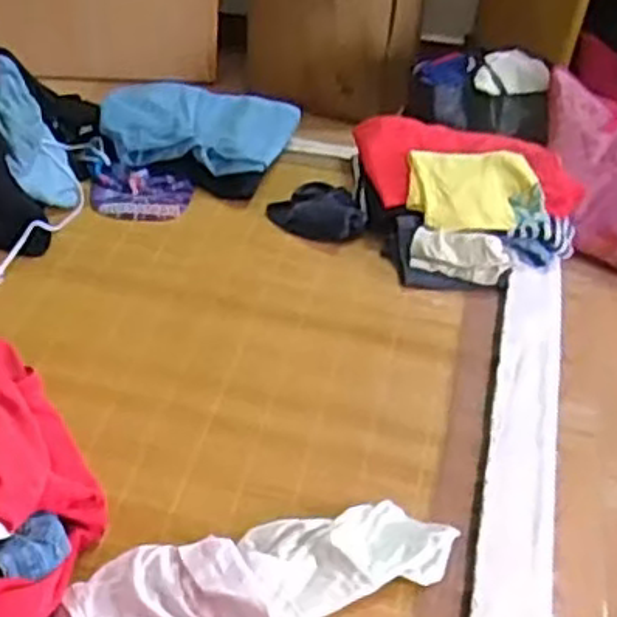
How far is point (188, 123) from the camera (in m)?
1.461
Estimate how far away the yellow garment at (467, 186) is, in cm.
131.4
